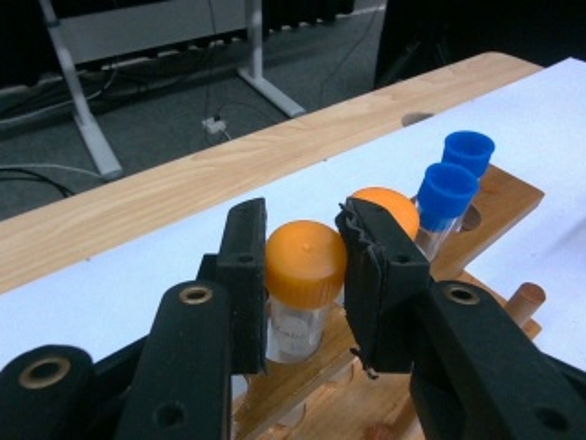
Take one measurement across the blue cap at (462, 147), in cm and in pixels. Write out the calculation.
Physical size: about 1.6 cm
Edge pixels: (445, 140), (488, 159)
Size in the image = sqrt((488 - 445)^2 + (159 - 140)^2) = 47 px
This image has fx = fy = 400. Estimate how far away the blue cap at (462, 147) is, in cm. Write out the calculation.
Depth = focal length * physical size / size in the image = 400 * 1.6 / 47 = 13.6 cm
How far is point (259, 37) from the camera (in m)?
1.634
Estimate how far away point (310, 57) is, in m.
2.021
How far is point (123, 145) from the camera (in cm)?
145.7
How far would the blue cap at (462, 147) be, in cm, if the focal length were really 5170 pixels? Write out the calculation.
Depth = focal length * physical size / size in the image = 5170 * 1.6 / 47 = 176.0 cm
